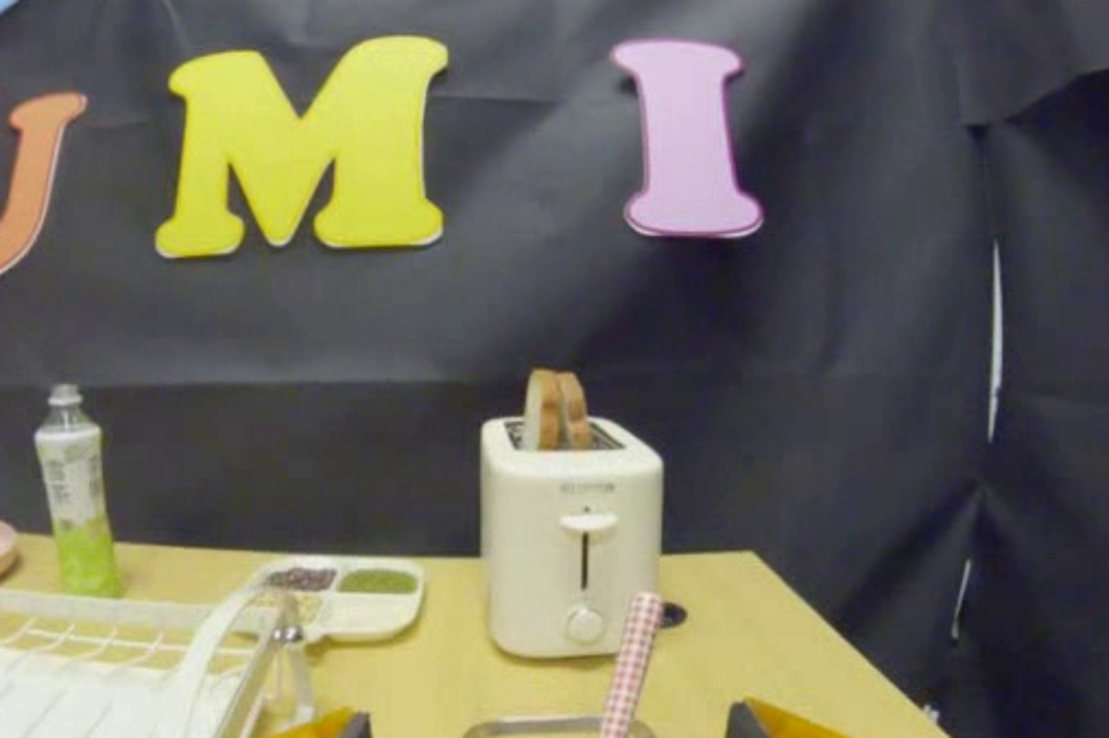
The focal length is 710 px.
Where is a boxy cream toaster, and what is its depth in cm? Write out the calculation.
Location: (566, 494)
Endpoints: (481, 537), (660, 537)
Size in pixels = 660 - 481 = 179 px
Physical size ≈ 12.5 cm
Distance = focal length × physical size / size in pixels = 710 × 12.5 / 179 = 49.6 cm
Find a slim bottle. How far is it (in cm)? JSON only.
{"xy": [70, 439], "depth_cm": 49.8}
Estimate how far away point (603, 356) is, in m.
0.762
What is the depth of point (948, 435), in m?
0.796
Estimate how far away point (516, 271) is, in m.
0.742
